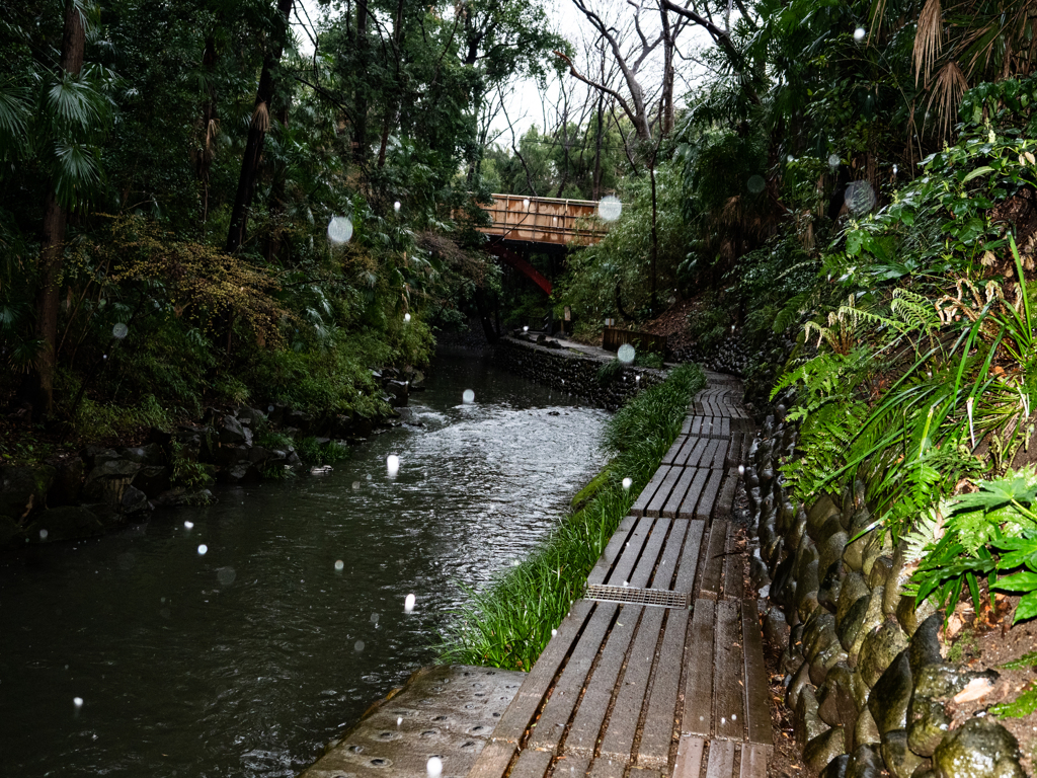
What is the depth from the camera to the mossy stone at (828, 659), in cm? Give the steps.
Opposite edges: (809, 678), (841, 647)
Physical size across the view ≈ 15.7 cm
Size in pixels = √((841 - 809)² + (678 - 647)²) = 45 px
Focal length ≈ 720 px
Distance = focal length × physical size / size in pixels = 720 × 15.7 / 45 = 251.2 cm
